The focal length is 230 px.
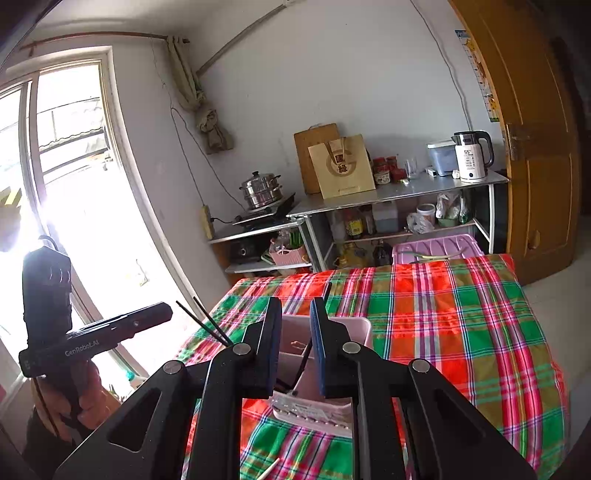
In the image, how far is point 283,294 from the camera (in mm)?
581

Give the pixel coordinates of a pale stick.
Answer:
[268,471]

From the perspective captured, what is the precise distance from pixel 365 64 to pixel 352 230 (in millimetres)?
1147

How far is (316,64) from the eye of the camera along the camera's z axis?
1.153 metres

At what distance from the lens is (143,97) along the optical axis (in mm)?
1017

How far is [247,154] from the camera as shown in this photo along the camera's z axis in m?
1.629

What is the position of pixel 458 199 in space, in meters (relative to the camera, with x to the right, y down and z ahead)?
(1.011, -0.299, 1.105)

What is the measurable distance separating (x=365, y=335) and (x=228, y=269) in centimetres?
149.7

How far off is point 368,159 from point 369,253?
2.233ft

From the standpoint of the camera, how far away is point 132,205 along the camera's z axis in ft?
3.805

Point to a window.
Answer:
[74,185]

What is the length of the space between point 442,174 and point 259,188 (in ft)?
3.656

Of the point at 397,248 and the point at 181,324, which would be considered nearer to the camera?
the point at 397,248

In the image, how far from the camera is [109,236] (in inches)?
91.61

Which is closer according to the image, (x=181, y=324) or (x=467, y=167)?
(x=467, y=167)

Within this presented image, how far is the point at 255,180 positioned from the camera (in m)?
1.375

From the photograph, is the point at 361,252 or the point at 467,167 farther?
the point at 361,252

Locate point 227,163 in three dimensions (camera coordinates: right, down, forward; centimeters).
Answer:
(-54.4, -69.1, 171.6)

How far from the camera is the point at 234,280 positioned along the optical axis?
5.567 ft
